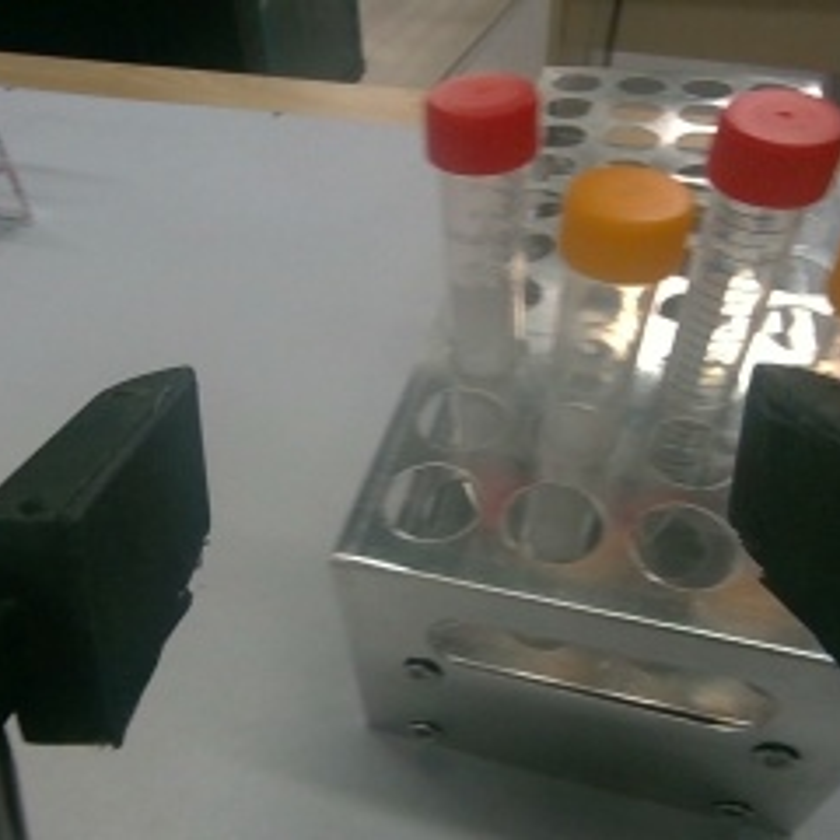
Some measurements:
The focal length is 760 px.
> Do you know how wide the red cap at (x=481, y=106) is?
1.9 centimeters
